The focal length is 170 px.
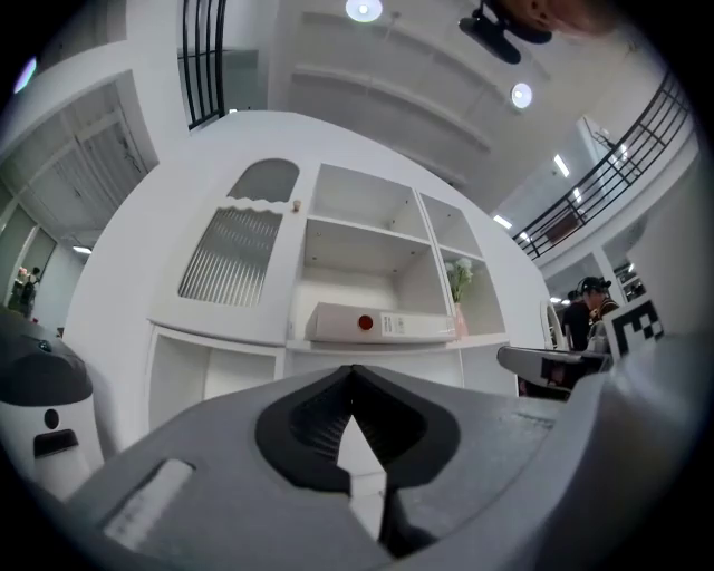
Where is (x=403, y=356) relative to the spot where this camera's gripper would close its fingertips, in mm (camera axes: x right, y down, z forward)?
(175, 222, 491)

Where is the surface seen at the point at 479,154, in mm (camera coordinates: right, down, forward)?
(3530, -3716, 3437)

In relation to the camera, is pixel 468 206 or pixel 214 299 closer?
pixel 214 299

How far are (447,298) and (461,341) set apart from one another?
0.127 meters

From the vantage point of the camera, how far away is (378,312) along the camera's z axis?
299 millimetres

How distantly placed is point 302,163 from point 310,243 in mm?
308

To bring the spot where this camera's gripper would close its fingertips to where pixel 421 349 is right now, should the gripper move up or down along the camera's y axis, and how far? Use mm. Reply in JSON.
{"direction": "down", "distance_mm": 96}

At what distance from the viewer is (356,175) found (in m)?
0.614

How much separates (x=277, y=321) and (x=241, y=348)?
8.4cm

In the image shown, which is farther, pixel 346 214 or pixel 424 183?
pixel 424 183

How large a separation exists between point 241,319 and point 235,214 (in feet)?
0.903

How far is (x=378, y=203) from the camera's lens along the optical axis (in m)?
0.738

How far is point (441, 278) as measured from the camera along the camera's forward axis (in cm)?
47.4

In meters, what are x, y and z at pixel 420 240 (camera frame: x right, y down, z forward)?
(0.210, -0.144, 0.519)

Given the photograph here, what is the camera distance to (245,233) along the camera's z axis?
1.126 feet

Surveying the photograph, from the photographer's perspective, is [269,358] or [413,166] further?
[413,166]

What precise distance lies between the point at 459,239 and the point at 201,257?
97.7 cm

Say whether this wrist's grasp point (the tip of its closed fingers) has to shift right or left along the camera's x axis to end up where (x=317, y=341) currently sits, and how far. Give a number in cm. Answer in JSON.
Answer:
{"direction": "left", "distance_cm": 7.9}

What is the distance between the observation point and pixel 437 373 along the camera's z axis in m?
0.606

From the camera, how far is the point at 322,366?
1.676 feet

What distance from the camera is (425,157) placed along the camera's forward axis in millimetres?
3829

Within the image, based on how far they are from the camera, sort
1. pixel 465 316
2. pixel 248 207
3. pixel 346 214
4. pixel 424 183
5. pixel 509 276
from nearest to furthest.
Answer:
pixel 248 207
pixel 465 316
pixel 346 214
pixel 509 276
pixel 424 183

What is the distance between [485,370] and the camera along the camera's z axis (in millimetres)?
534

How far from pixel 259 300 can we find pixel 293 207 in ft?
0.853

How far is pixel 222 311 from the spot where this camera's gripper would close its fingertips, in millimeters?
293

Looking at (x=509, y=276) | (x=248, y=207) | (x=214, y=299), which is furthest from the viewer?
(x=509, y=276)

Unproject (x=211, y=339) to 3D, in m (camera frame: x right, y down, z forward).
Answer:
(-0.265, 0.102, 0.247)
